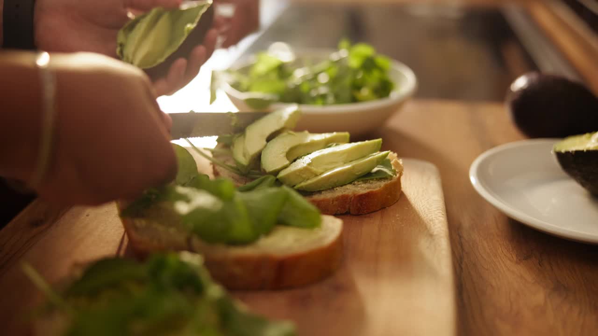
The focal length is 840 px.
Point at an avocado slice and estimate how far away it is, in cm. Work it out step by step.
Location: (326, 160)
Endpoints: (279, 178), (381, 140)
Span in pixels = √((381 − 279)² + (178 − 140)²) = 109 px
True span ≈ 7.4 cm
Distance = focal length × true span ÷ span in pixels = 840 × 7.4 ÷ 109 = 57.0 cm
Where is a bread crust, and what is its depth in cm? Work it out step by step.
Location: (249, 263)
Endpoints: (130, 245), (337, 267)
Span in pixels = √((337 − 130)² + (267 − 245)²) = 208 px
True span ≈ 12.1 cm
Distance = focal length × true span ÷ span in pixels = 840 × 12.1 ÷ 208 = 48.9 cm
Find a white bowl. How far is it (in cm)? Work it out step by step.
Location: (341, 112)
Endpoints: (230, 98), (411, 96)
Span in pixels = √((411 − 230)² + (98 − 96)²) = 181 px
True span ≈ 15.3 cm
Distance = focal length × true span ÷ span in pixels = 840 × 15.3 ÷ 181 = 71.0 cm
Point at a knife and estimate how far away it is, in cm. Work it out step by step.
Location: (210, 122)
Endpoints: (171, 129), (265, 114)
Span in pixels = √((265 − 171)² + (129 − 114)²) = 95 px
True span ≈ 7.1 cm
Distance = focal length × true span ÷ span in pixels = 840 × 7.1 ÷ 95 = 62.8 cm
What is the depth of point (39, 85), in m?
0.444
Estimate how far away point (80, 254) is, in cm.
53.1
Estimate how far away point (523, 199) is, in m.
0.605
